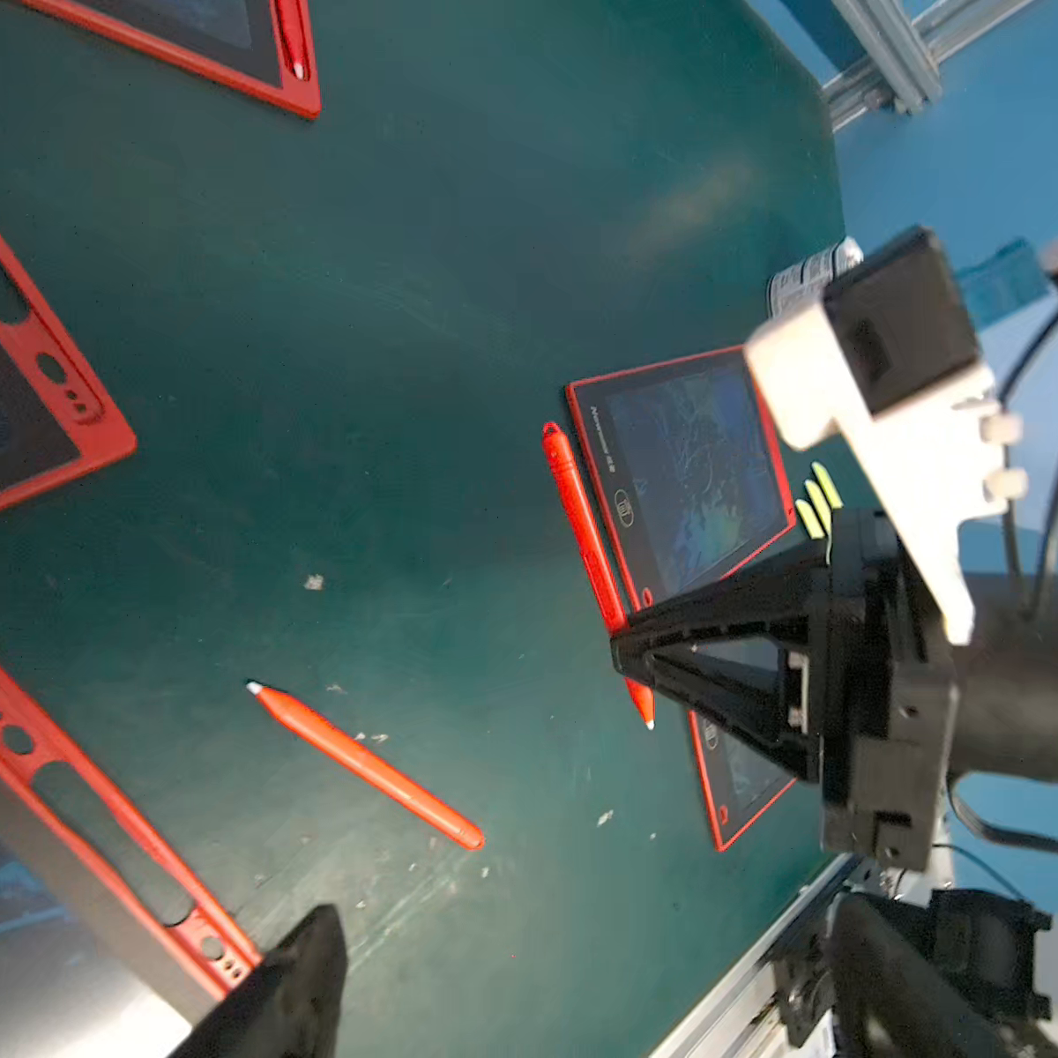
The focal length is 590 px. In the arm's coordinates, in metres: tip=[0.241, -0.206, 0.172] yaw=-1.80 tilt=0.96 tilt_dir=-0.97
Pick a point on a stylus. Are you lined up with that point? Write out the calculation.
Stylus: at (286, 707)
Where the gripper would land if lowered straight down: (274, 796)
Offset right in the picture ~ 0.001 m
Offset up in the picture ~ 0.028 m
Picture right, in the arm's axes = (cos(yaw), sin(yaw)) = (cos(-1.80), sin(-1.80)) = (-0.227, -0.974)
Picture up, in the arm's axes = (-sin(yaw), cos(yaw)) = (0.974, -0.227)
Move = offset right * picture right + offset up * picture up = 0.001 * (-0.227, -0.974) + 0.028 * (0.974, -0.227) = (0.027, -0.007) m
New position = tip + move = (0.241, -0.206) + (0.027, -0.007) = (0.268, -0.213) m
Distance to move = sqrt(0.027**2 + (-0.007)**2) = 0.028 m
Lined up (within 0.02 m)? 0.028 >= 0.02, so no
